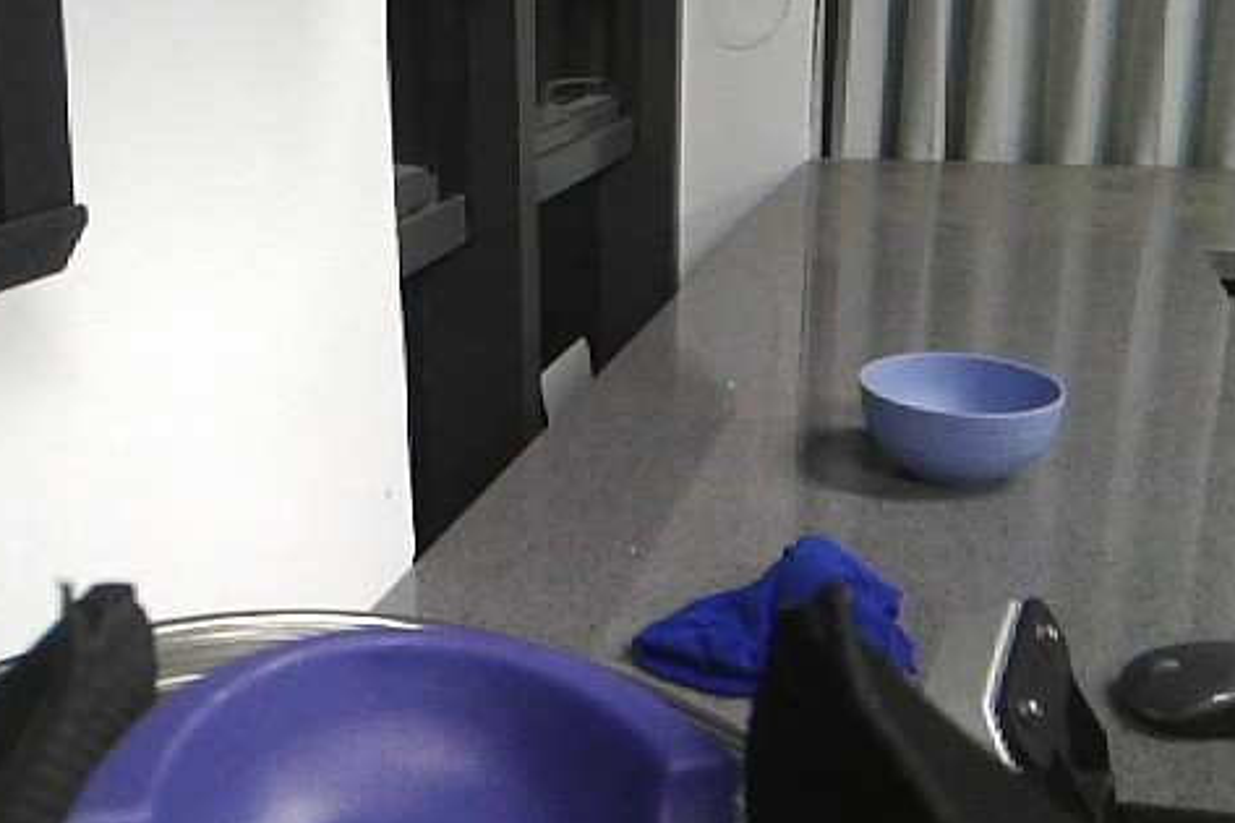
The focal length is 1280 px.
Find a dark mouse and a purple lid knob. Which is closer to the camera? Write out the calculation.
Dark mouse: pixel (1207, 680), depth ≈ 68.3 cm
Purple lid knob: pixel (413, 819), depth ≈ 10.9 cm
Comparison: 10.9 < 68.3
Closer: purple lid knob
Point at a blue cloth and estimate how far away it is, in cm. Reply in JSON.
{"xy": [753, 620], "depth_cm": 77.2}
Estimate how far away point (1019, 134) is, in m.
2.561
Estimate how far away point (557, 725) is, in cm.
11.4
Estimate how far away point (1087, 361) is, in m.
1.291
